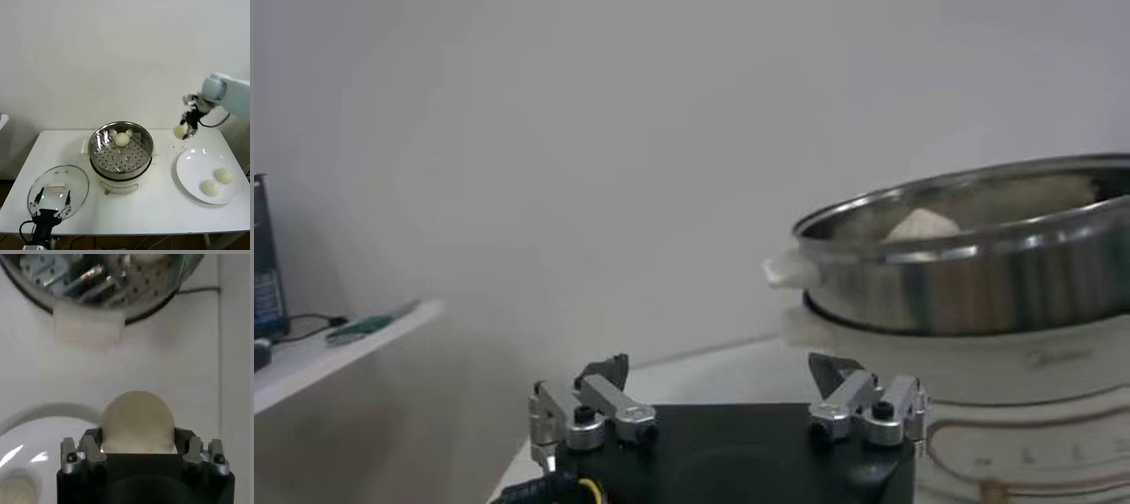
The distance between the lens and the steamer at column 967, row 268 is 29.1 cm.
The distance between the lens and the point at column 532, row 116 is 69.0 cm.
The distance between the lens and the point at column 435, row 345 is 76.9 cm.
